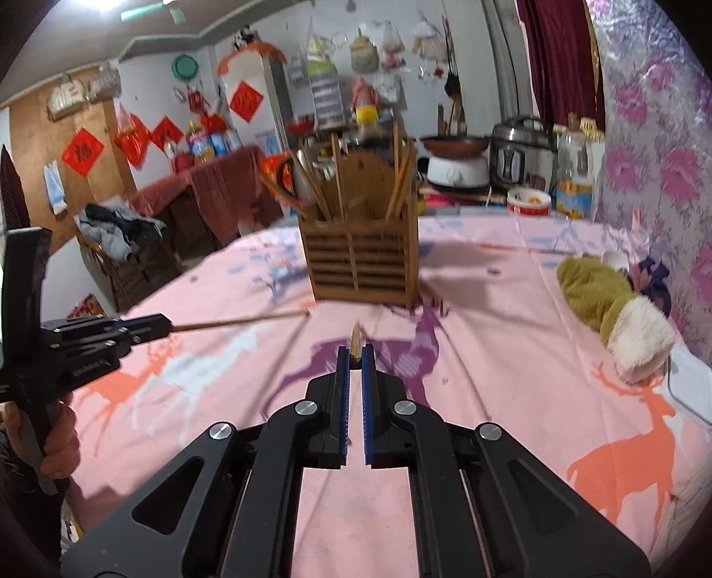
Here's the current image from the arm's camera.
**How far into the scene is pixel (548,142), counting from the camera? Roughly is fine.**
roughly 0.64 meters

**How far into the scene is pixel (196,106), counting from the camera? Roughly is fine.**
roughly 2.14 meters

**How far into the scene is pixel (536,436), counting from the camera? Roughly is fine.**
roughly 0.16 meters

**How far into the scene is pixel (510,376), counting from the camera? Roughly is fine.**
roughly 0.22 meters

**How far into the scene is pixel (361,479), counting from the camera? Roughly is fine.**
roughly 0.16 meters

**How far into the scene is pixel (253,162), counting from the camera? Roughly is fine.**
roughly 1.98 meters

